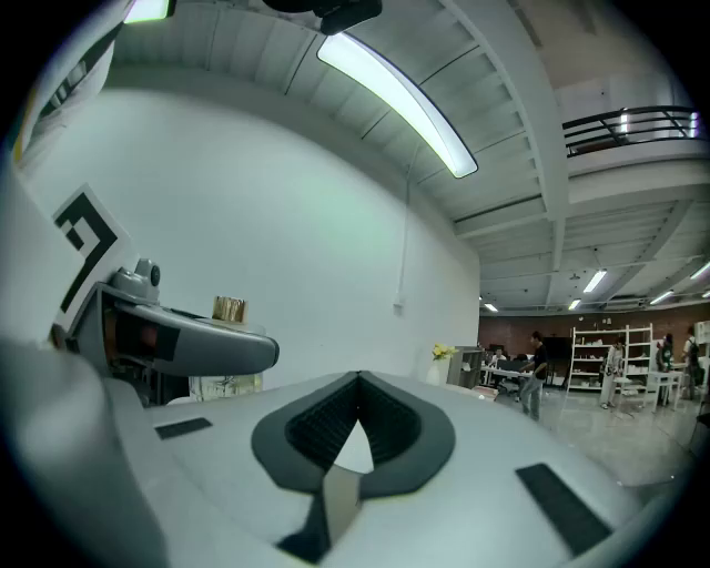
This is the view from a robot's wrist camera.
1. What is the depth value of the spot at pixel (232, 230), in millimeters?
around 625 mm
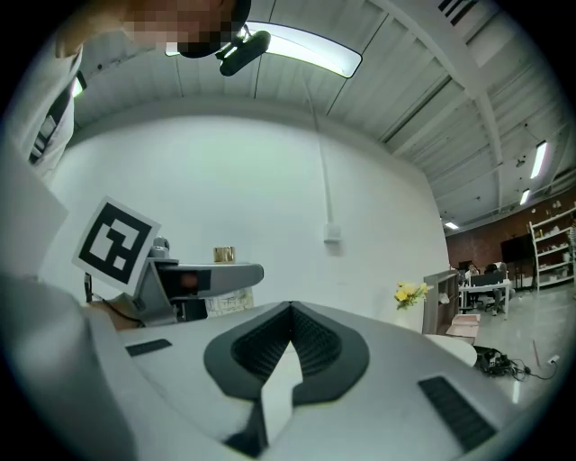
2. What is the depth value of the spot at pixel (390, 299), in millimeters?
around 731 mm
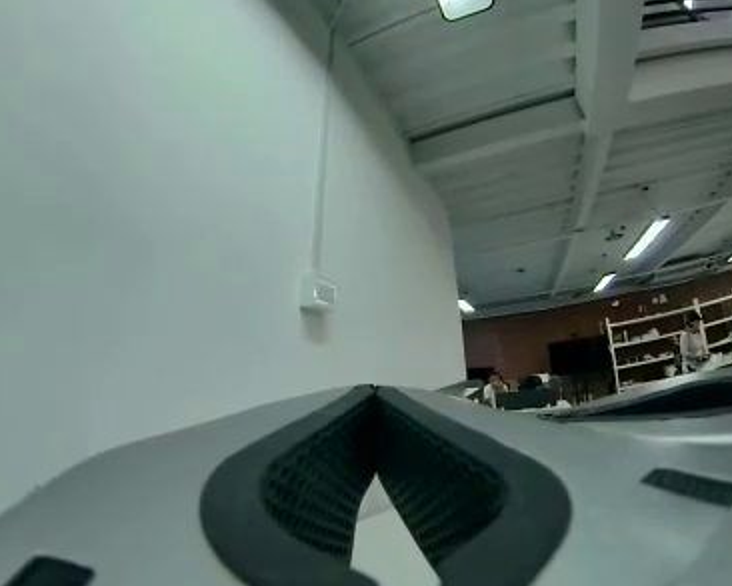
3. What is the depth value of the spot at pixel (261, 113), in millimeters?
around 620 mm
